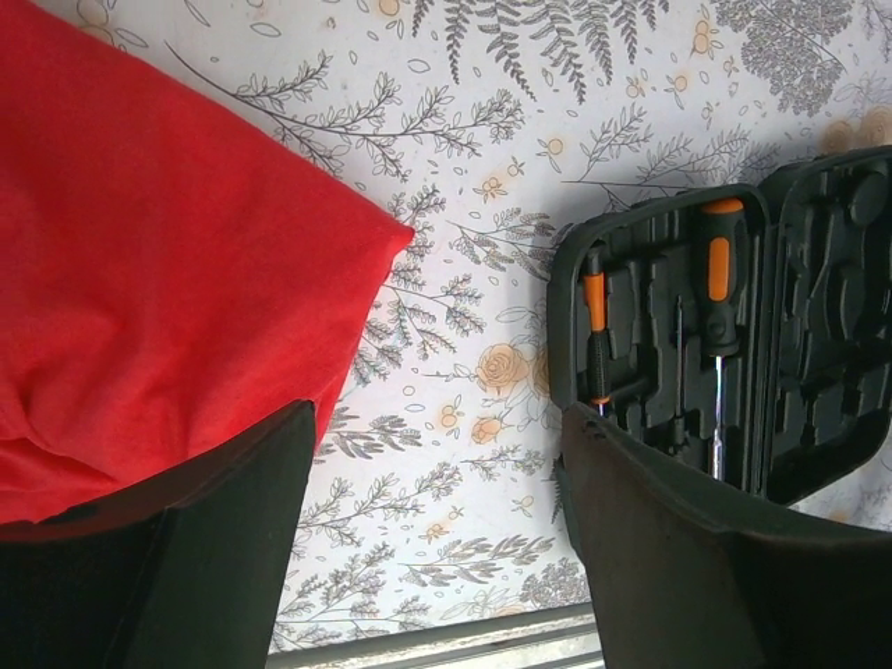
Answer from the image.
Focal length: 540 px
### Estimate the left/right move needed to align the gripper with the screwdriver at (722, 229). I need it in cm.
15.7 cm to the right

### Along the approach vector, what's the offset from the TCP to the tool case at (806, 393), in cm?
approx. 14.5 cm

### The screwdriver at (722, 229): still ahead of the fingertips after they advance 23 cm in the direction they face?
no

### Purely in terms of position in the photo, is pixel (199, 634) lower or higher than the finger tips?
lower

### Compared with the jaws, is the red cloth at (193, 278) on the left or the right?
left

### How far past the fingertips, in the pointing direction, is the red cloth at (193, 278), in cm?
approx. 7.2 cm

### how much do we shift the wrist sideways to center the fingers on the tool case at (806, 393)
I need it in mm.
271 mm to the right

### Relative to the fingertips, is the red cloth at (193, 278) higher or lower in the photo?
higher

